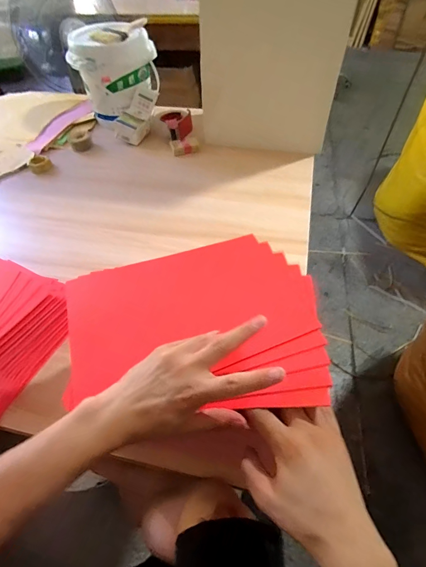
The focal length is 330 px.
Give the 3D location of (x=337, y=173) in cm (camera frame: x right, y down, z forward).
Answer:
(87.7, -77.5, 229.6)

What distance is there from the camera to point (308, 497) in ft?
0.901

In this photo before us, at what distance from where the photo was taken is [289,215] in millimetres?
843

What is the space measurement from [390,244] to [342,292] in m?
0.477

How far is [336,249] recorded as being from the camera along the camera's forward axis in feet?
6.037

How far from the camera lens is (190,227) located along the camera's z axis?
2.887 ft

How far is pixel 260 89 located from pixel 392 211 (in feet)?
3.818

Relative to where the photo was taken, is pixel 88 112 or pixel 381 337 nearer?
pixel 88 112

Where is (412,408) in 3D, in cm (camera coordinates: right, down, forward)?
(67.1, 42.1, 109.8)

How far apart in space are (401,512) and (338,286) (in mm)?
949

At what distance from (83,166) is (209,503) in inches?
39.02

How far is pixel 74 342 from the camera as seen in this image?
422mm

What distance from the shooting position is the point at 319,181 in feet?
7.407

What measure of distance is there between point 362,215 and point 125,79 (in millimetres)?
1518

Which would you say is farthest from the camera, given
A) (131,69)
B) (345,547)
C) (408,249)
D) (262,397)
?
(408,249)

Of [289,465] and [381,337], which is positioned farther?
[381,337]

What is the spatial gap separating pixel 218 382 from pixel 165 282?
22.0 cm

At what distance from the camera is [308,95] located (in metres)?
0.950

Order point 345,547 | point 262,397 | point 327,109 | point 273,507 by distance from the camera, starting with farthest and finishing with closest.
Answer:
point 327,109 > point 262,397 > point 273,507 > point 345,547

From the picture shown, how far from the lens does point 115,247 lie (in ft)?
2.734

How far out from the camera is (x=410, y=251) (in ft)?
5.738

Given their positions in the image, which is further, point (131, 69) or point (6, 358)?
point (131, 69)

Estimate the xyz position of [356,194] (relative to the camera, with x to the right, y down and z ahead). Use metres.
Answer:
(0.941, -0.587, 2.138)
